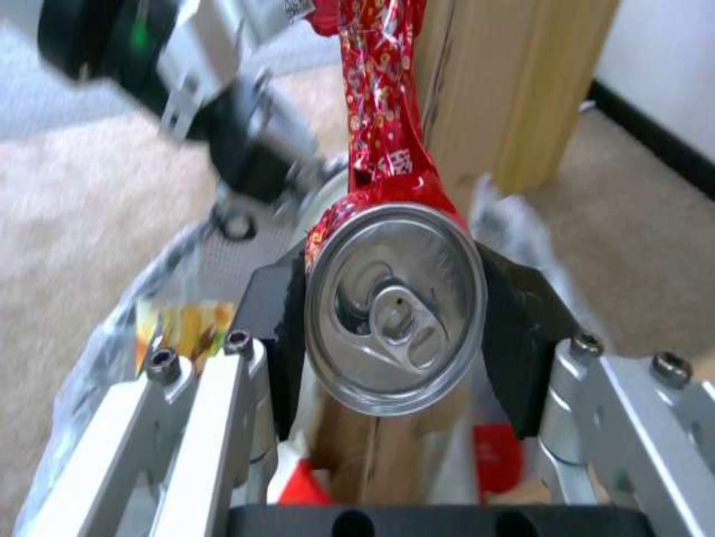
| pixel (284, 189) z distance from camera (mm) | 205 |
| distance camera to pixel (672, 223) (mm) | 713 |
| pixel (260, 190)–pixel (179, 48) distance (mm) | 60 |
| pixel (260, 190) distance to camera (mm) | 194 |
